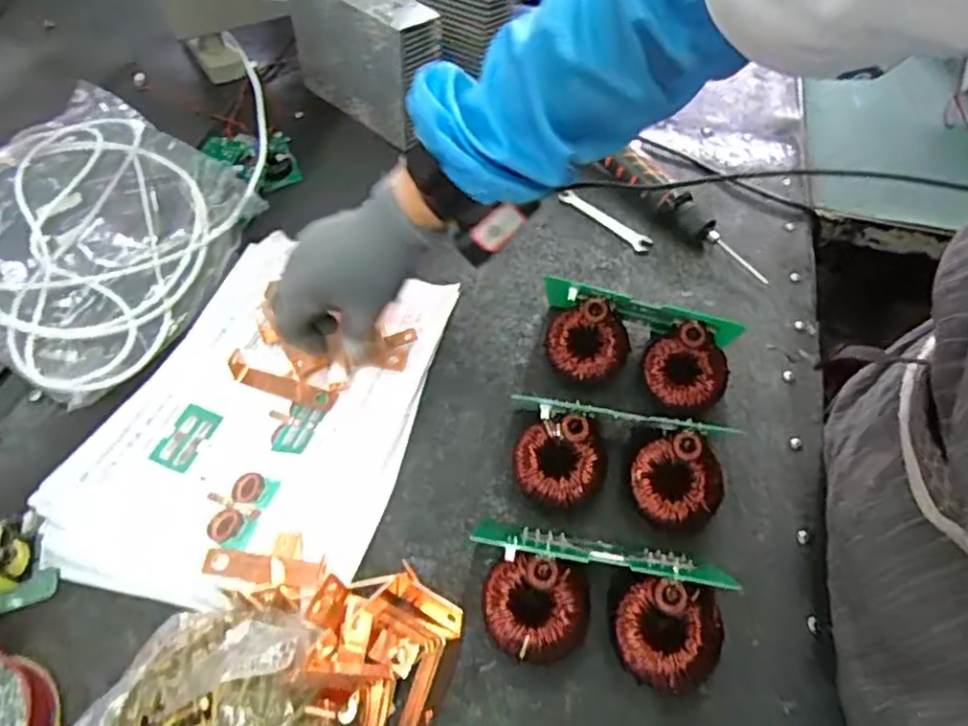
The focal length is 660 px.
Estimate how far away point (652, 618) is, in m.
0.39
